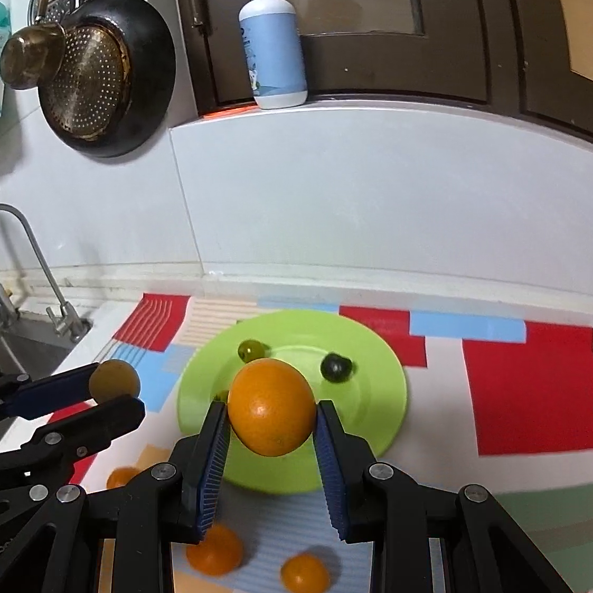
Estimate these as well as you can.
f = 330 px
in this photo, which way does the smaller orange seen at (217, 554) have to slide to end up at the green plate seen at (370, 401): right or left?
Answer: right
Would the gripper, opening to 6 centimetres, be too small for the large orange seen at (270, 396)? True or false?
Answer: false
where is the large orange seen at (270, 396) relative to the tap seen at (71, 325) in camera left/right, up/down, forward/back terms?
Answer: 31.6 centimetres right, then 2.0 centimetres down, then 34.1 centimetres back
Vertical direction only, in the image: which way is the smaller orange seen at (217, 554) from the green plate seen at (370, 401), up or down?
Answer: down
